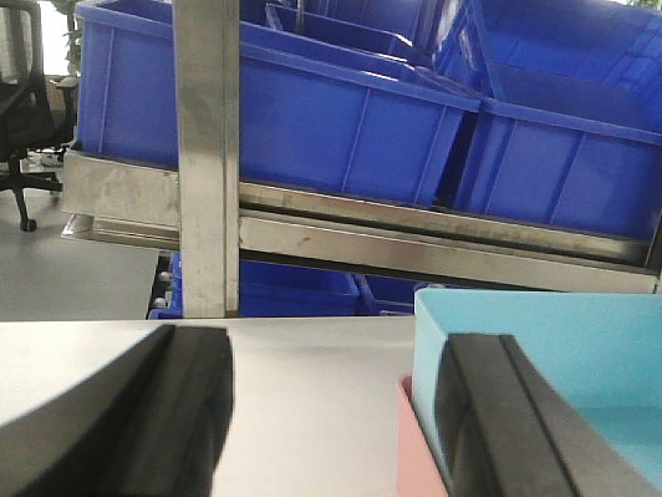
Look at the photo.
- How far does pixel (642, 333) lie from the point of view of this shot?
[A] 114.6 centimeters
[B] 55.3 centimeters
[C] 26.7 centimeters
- [B] 55.3 centimeters
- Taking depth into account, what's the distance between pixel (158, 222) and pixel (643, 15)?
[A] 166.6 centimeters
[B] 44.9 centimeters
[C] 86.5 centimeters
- [C] 86.5 centimeters
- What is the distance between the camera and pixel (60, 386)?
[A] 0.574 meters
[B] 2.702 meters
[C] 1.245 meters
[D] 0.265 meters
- [A] 0.574 meters
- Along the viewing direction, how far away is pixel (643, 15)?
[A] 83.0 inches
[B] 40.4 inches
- [B] 40.4 inches
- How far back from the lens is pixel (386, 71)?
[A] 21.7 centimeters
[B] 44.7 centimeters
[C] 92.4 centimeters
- [C] 92.4 centimeters
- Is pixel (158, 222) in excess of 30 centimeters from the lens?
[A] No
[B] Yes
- [B] Yes
